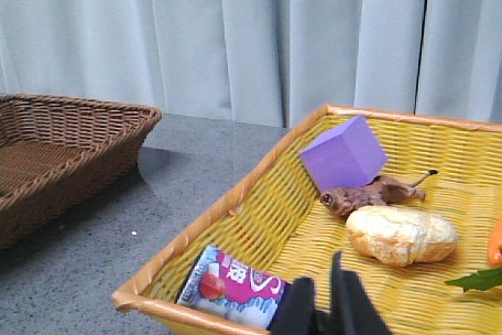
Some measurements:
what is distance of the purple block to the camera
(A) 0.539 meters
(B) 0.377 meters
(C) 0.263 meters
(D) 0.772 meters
(A) 0.539 meters

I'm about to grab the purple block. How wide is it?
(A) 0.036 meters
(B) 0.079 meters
(B) 0.079 meters

